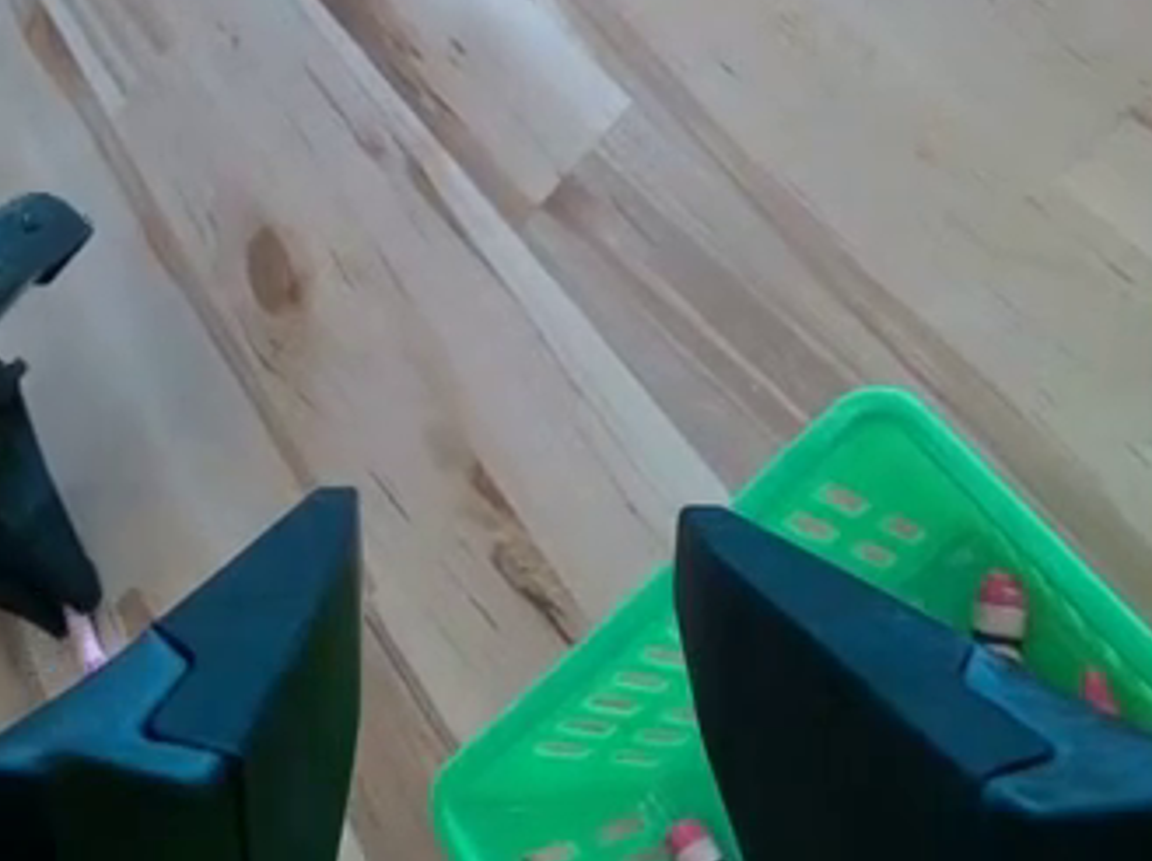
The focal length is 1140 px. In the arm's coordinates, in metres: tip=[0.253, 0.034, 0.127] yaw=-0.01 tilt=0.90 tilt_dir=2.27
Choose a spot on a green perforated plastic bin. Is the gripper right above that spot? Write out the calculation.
Green perforated plastic bin: at (565, 792)
Where the gripper would land: (967, 607)
Offset right in the picture ≈ -0.070 m
Offset up in the picture ≈ -0.034 m
Picture right, in the arm's axes = (cos(yaw), sin(yaw)) = (cos(-0.01), sin(-0.01)) = (1.000, -0.010)
Picture up, in the arm's axes = (-sin(yaw), cos(yaw)) = (0.010, 1.000)
Move = offset right * picture right + offset up * picture up = -0.070 * (1.000, -0.010) + (-0.034) * (0.010, 1.000) = (-0.070, -0.033) m
New position = tip + move = (0.253, 0.034) + (-0.070, -0.033) = (0.183, 0.001) m
Length of the move = sqrt((-0.070)^2 + (-0.033)^2) = 0.077 m
Lined up (within 0.02 m)? 0.077 >= 0.02, so no
